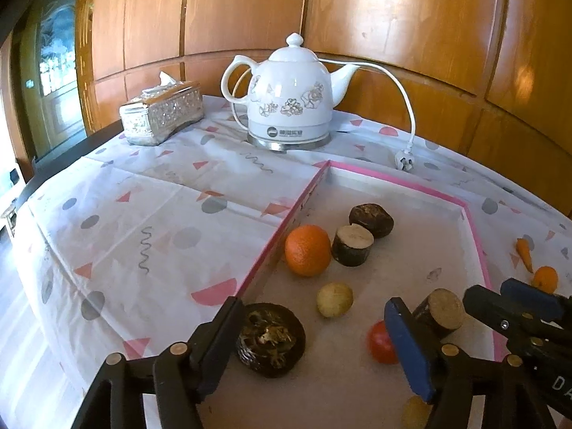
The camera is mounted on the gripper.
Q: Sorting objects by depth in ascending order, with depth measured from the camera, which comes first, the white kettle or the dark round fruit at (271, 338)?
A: the dark round fruit
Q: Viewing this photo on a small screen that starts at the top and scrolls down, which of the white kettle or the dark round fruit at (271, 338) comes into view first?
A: the white kettle
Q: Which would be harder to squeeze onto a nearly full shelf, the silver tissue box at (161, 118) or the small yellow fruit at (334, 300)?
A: the silver tissue box
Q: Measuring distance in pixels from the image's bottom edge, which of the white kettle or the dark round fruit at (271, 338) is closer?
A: the dark round fruit
